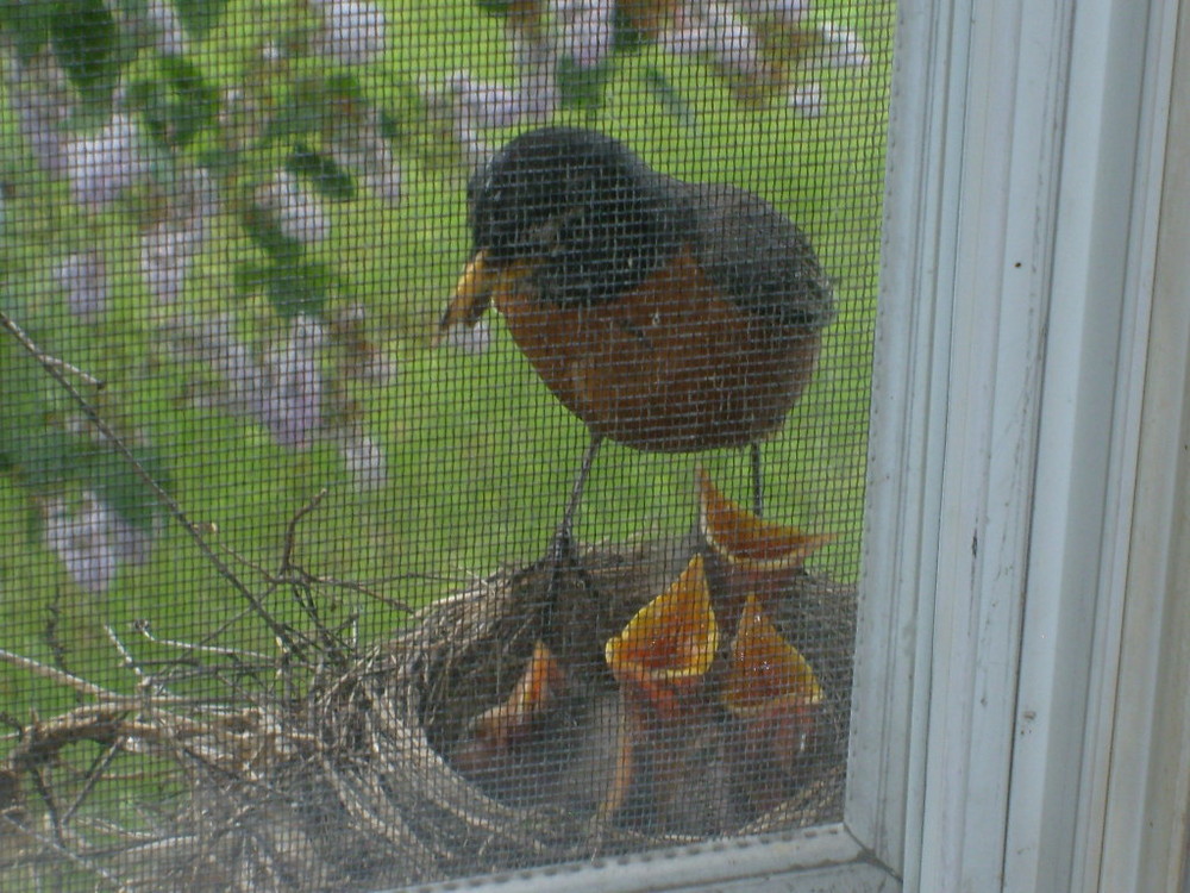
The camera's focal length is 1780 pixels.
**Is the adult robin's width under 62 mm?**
No

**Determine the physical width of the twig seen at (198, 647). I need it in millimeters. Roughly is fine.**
3

